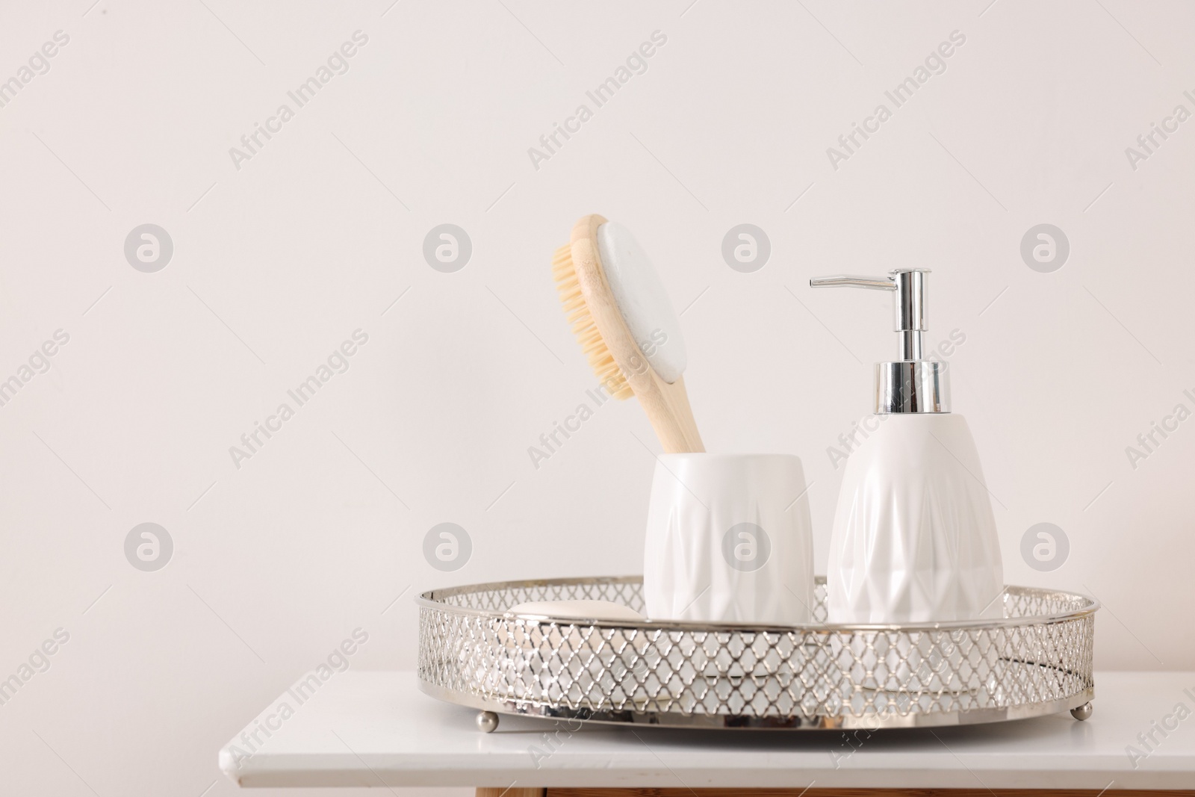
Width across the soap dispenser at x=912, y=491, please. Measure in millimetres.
Somewhere near 71 millimetres.
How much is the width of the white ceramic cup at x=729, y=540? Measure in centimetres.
Looks like 8.7 centimetres.
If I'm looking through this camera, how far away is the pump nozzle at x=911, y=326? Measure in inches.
About 28.2 inches from the camera.
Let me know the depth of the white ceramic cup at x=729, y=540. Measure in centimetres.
Estimated at 69.1 centimetres.
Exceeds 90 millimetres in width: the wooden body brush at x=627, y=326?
no
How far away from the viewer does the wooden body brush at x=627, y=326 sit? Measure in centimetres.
69.9 centimetres or so.
